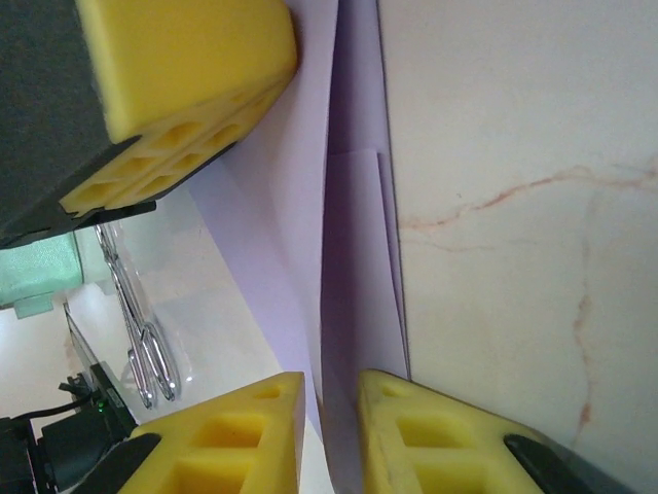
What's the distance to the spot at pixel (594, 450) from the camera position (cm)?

I'd say 6 cm.

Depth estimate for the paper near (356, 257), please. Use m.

Around 0.09 m.

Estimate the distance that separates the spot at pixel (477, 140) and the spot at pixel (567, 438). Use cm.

5 cm

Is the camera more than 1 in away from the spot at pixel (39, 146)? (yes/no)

Yes

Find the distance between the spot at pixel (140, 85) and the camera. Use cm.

Looks like 7 cm.

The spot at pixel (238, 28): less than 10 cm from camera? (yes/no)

Yes

